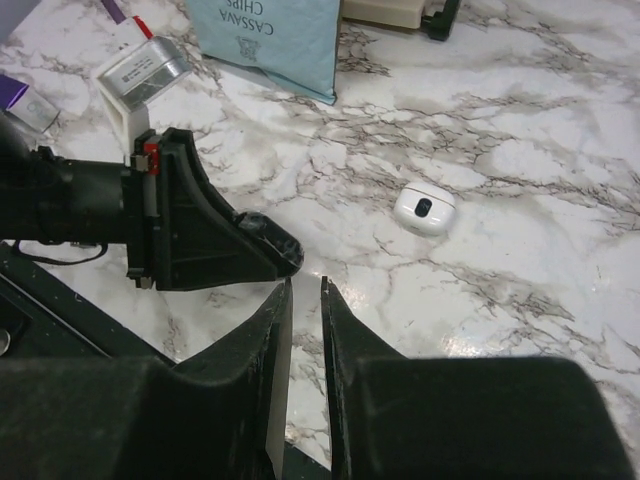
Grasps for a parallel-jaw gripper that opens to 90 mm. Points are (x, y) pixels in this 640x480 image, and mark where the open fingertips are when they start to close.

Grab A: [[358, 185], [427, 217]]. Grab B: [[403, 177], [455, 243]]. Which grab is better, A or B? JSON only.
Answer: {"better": "B", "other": "finger_hits_object"}

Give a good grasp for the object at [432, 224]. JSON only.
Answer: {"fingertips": [[389, 196], [461, 227]]}

